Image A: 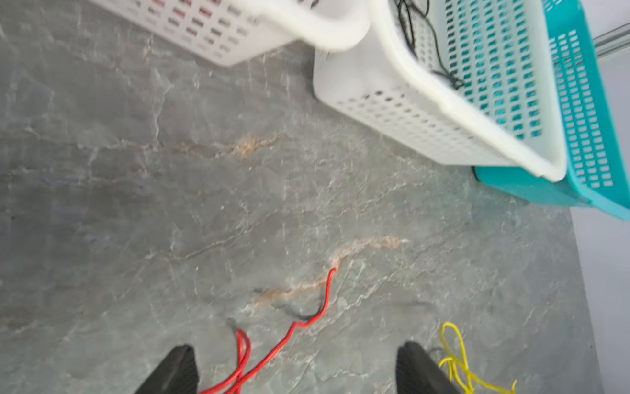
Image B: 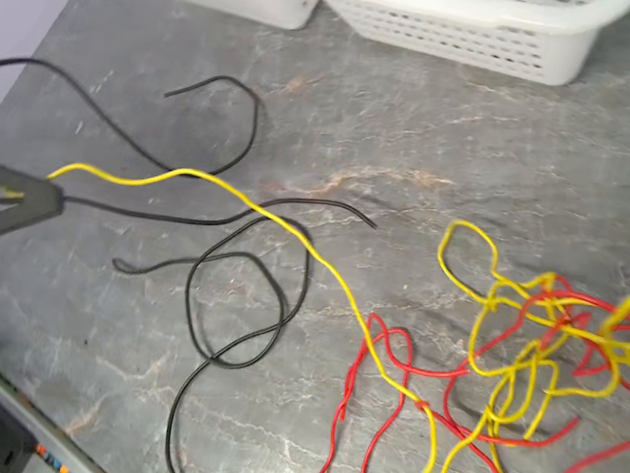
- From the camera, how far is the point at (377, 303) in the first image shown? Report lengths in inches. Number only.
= 11.3
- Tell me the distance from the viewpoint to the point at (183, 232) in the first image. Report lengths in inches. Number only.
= 7.6
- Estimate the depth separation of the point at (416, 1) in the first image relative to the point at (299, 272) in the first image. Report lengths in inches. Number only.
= 6.3
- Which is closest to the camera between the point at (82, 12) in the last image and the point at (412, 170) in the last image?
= point at (412, 170) in the last image
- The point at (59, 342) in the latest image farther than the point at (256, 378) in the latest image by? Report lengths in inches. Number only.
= 4.3
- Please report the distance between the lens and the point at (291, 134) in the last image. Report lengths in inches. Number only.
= 16.6
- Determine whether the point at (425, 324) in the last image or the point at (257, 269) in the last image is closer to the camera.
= point at (425, 324) in the last image
